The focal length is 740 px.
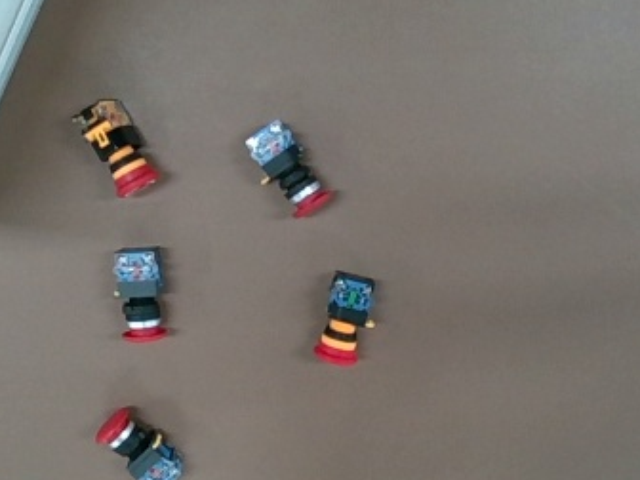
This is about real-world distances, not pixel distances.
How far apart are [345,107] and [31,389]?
0.37m

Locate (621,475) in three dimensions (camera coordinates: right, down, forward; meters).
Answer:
(0.281, 0.219, 0.683)

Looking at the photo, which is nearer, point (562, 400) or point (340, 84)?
point (340, 84)

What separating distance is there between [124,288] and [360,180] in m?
0.22

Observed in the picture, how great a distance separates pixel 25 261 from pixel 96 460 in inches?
7.54

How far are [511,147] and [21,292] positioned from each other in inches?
17.24

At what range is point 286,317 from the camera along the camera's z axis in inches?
25.41

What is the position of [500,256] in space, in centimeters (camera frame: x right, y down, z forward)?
(15.6, 1.4, 64.3)

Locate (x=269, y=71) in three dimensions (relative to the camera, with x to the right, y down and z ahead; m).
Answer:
(-0.042, -0.138, 0.610)

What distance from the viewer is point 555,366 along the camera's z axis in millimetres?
662

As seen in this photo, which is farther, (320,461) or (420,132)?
(320,461)

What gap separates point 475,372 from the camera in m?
0.66

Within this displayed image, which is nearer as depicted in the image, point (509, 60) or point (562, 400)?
point (509, 60)

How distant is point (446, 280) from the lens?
64.5 cm

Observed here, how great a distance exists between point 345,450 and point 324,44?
0.36 meters

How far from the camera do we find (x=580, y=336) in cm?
65.8

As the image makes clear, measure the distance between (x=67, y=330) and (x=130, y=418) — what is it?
0.313ft

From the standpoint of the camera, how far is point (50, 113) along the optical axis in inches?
23.98

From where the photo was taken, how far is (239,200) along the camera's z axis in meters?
0.63

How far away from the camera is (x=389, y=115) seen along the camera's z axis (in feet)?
2.03

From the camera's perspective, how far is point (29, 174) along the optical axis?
617 mm
